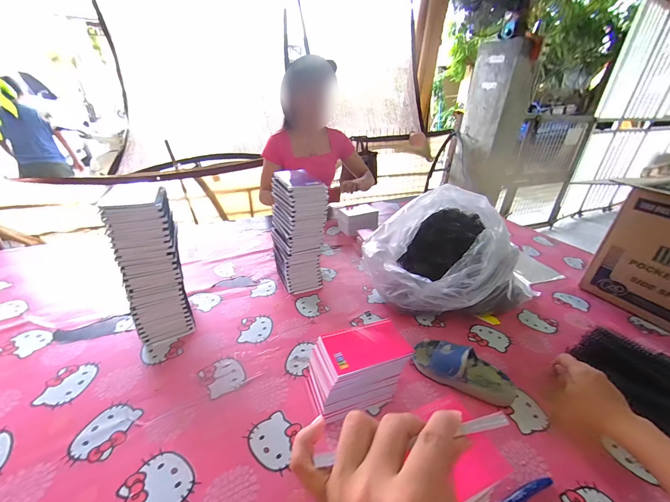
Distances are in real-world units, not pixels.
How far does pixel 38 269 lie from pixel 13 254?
6.44 inches

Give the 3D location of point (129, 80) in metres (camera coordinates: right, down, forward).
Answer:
(-0.949, -0.788, 1.321)

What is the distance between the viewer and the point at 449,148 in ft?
8.085

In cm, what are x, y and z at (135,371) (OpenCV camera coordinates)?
(-36.7, 22.2, 52.6)

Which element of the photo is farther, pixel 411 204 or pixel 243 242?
pixel 243 242

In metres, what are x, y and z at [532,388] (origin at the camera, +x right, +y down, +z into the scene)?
(0.359, 0.250, 0.519)

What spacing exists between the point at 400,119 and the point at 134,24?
1.656 m

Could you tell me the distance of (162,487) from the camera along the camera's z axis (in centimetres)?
37.6

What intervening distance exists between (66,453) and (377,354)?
465 millimetres

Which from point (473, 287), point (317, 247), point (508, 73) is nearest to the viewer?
point (473, 287)

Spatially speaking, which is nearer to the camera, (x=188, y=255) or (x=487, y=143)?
(x=188, y=255)

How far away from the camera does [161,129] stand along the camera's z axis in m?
1.420

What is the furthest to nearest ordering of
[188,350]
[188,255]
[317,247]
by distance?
[188,255] > [317,247] > [188,350]

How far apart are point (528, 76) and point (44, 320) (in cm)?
275.8

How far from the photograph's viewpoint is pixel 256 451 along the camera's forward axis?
41.7cm

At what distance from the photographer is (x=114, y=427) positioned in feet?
1.437

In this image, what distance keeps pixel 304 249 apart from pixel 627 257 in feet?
2.575

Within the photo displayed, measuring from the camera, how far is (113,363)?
1.768ft

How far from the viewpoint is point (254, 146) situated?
1.684m

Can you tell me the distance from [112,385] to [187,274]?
1.110ft

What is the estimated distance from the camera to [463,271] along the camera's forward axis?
602 millimetres

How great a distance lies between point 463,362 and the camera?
0.501 m

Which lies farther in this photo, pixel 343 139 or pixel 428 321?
pixel 343 139
